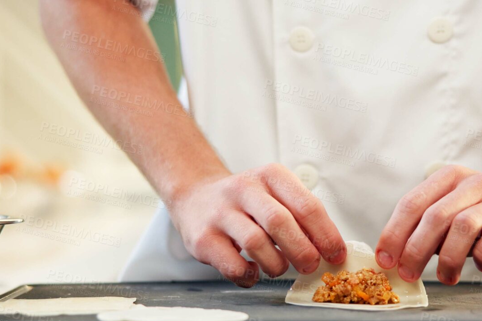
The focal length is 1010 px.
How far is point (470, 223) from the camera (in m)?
0.706
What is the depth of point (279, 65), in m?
0.919
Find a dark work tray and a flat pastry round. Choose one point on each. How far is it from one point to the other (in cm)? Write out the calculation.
Dark work tray: at (442, 306), depth ≈ 70.1 cm
Flat pastry round: at (171, 317), depth ≈ 62.9 cm
Gap in the image plane ≈ 17.6 cm
Depth gap = 70.1 - 62.9 = 7.2 cm
Total distance = sqrt(gap in the image plane^2 + depth gap^2) = sqrt(17.6^2 + 7.2^2) = 19.0 cm
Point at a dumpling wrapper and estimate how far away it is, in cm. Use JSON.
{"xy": [58, 305], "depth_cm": 67.8}
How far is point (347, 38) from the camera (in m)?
0.923
